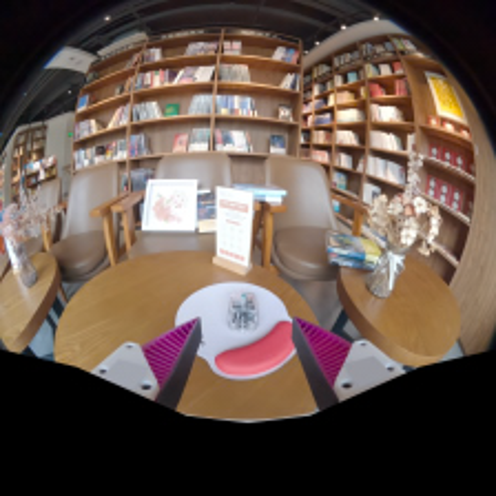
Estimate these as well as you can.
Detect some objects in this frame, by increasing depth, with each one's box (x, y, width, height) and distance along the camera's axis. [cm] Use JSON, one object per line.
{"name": "red sausage-shaped object", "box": [215, 321, 79, 55], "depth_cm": 28.4}
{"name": "glass vase", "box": [365, 244, 45, 55], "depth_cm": 40.1}
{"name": "white round placemat", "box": [175, 283, 119, 98], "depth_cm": 40.6}
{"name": "white menu sign", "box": [217, 186, 35, 82], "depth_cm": 46.5}
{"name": "book", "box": [326, 232, 55, 32], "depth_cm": 59.6}
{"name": "brown leather chair", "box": [266, 155, 75, 126], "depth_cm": 86.6}
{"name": "white framed picture", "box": [142, 179, 55, 51], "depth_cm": 96.9}
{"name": "book", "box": [197, 190, 20, 42], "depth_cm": 98.8}
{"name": "brown leather chair", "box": [113, 153, 117, 106], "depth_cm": 103.6}
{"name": "book", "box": [164, 104, 15, 13], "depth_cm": 157.2}
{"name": "book", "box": [173, 133, 15, 20], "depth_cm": 181.6}
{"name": "book", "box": [270, 135, 16, 20], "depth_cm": 187.7}

